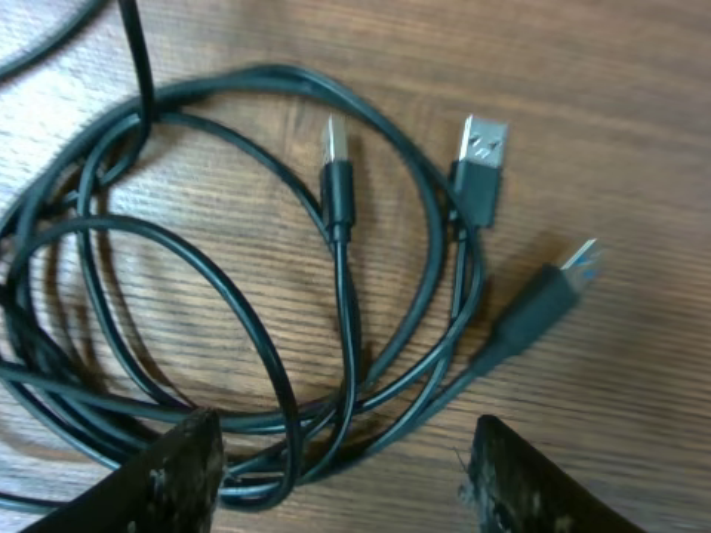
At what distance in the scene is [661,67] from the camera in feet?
0.472

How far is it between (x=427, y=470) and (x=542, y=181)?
0.305 ft

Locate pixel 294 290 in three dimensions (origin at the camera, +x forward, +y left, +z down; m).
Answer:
(0.138, 0.018, 0.007)

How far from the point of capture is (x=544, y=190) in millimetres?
143

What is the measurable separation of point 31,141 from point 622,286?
0.577ft

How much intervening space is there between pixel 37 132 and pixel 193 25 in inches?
2.04

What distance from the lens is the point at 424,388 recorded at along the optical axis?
13.8 cm

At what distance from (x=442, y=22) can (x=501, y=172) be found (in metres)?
0.046

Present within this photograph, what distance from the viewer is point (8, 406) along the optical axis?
0.133 m

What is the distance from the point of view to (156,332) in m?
0.135

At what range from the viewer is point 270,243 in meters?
0.137

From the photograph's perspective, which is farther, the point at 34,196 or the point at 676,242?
the point at 676,242

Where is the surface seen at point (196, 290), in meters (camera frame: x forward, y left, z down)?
(0.136, 0.045, 0.007)

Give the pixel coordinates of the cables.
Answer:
[322,282]

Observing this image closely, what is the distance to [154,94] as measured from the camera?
5.07 inches

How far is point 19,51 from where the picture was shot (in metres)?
0.129

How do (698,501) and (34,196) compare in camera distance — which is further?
(698,501)
